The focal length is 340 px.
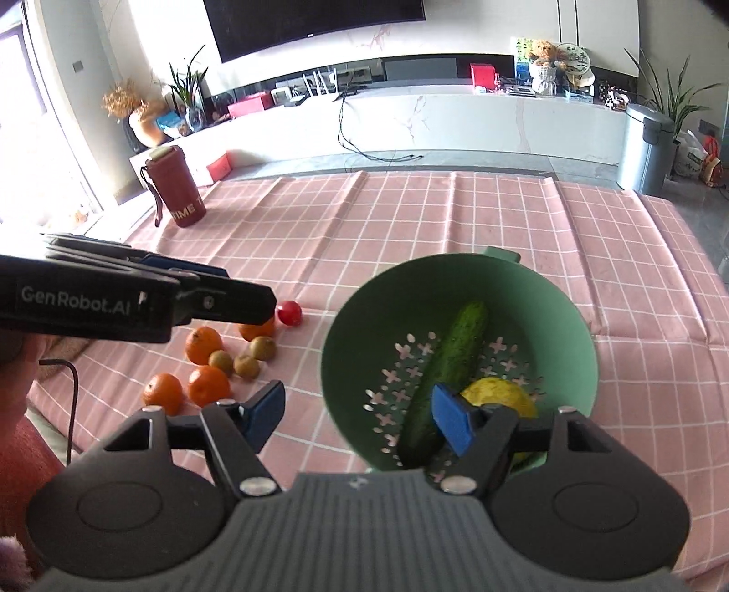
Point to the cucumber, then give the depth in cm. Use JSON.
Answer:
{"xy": [451, 364], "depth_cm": 25.0}

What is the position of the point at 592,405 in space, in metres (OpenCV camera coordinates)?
(0.139, 0.059, 0.163)

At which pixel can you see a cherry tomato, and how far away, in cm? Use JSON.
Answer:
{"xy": [289, 313], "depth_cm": 35.3}

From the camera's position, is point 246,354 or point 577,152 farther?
point 577,152

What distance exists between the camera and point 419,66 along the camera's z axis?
148.0 centimetres

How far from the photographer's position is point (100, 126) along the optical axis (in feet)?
5.783

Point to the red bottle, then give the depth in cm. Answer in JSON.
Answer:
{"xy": [175, 187], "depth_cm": 53.9}

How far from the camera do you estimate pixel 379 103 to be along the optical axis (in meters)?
1.446

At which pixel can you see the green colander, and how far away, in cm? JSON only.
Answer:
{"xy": [565, 319], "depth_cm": 22.4}

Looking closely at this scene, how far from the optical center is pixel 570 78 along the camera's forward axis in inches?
45.48

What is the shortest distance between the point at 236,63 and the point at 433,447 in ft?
7.354

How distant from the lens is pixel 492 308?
11.10 inches

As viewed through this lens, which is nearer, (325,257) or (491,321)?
(491,321)

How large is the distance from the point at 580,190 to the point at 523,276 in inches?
13.85

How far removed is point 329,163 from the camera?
164.5 cm

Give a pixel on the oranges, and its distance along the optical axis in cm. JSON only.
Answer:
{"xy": [203, 345], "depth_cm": 33.0}

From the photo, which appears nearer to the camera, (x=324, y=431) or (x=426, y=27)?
(x=324, y=431)

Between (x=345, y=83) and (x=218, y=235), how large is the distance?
5.092 feet

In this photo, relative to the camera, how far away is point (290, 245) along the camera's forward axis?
0.470 metres

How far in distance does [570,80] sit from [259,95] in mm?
1724

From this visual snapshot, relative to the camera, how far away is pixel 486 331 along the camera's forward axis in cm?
29.4

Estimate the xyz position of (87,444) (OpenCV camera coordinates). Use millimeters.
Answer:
(-332, 168, 292)

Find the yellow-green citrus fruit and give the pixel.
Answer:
[499, 396]
